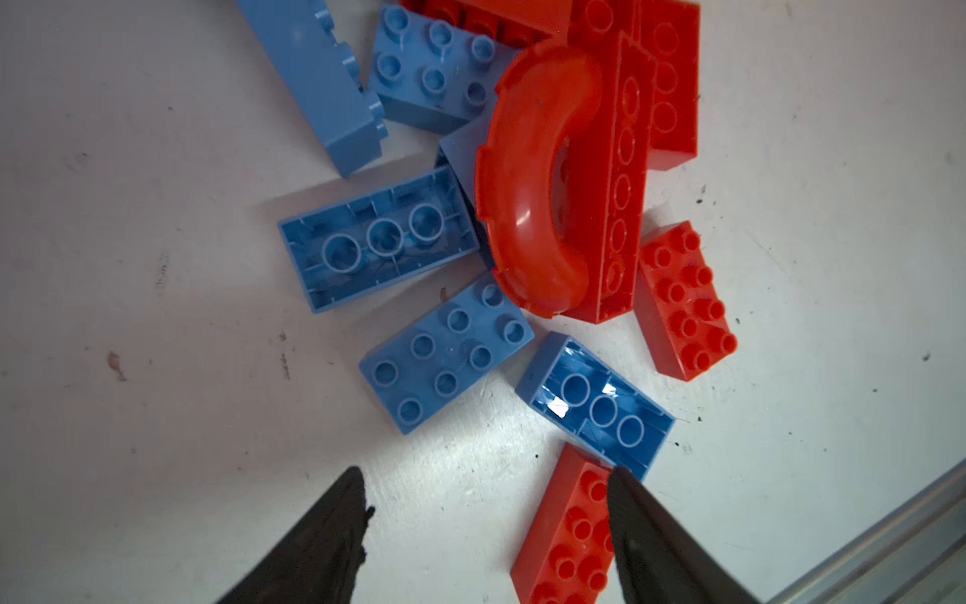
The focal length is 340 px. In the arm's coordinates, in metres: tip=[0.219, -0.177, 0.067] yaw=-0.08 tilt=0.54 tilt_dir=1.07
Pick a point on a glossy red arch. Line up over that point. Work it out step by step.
Glossy red arch: pixel (527, 208)
Going straight down, the gripper lands at: (453, 421)
Error right in the image ~ 0.018 m
Error up in the image ~ 0.078 m
Image right, in the arm's axes = (cos(yaw), sin(yaw)) = (cos(-0.08), sin(-0.08)) = (0.997, -0.080)
Image up, in the arm's axes = (-sin(yaw), cos(yaw)) = (0.080, 0.997)
Move = error right * image right + error up * image up = 0.018 * (0.997, -0.080) + 0.078 * (0.080, 0.997) = (0.024, 0.076) m
Goal = tip + move = (0.219, -0.177) + (0.024, 0.076) = (0.243, -0.101) m
Length of the move = sqrt(0.024**2 + 0.076**2) = 0.080 m
Lined up already (within 0.02 m)? 0.080 >= 0.02, so no
